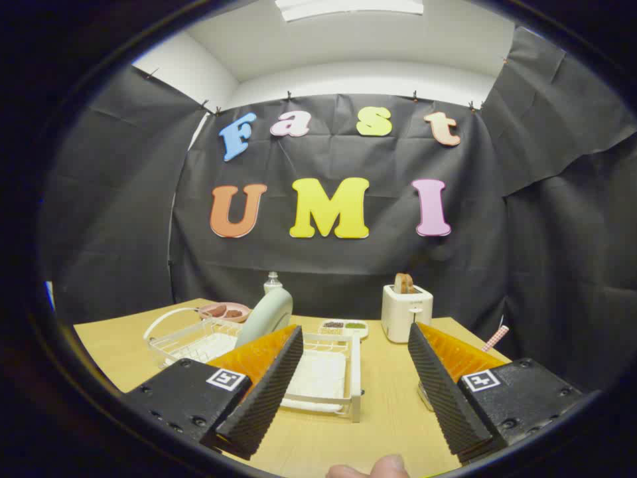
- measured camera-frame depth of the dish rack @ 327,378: 344 millimeters.
